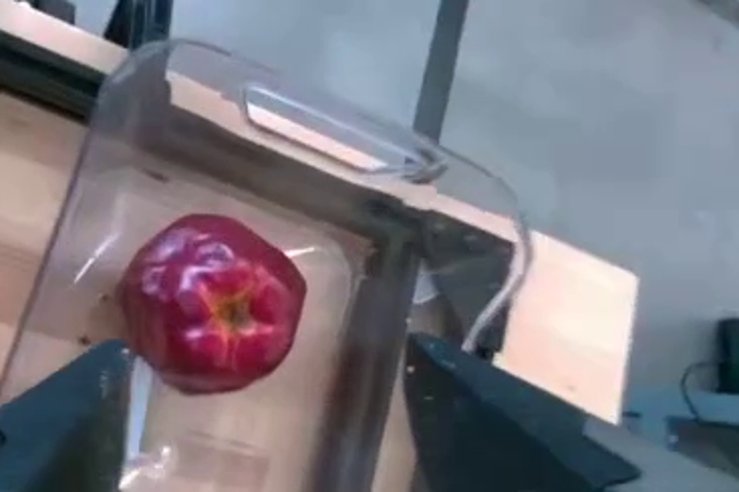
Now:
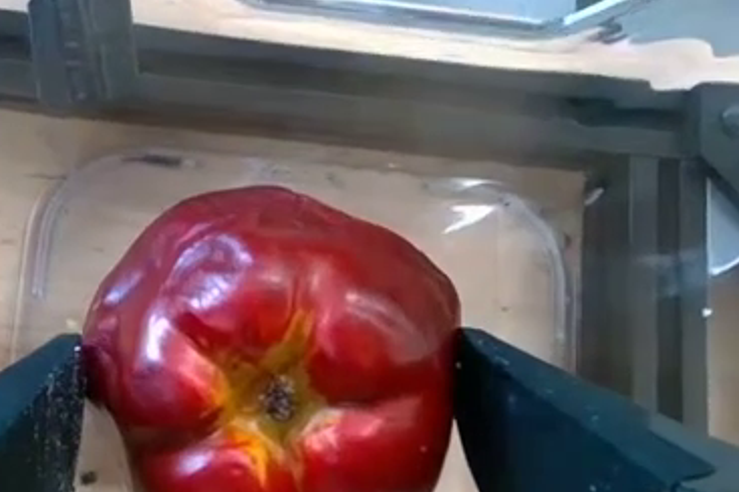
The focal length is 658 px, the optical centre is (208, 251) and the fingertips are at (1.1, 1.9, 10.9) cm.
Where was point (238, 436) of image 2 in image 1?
[216, 326]
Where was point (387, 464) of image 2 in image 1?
[272, 347]
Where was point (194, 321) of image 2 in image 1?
[207, 277]
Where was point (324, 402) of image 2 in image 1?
[252, 319]
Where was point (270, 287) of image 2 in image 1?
[242, 270]
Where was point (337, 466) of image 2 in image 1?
[253, 344]
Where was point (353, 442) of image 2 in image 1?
[261, 336]
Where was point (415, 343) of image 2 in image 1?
[291, 303]
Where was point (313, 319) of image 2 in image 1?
[256, 286]
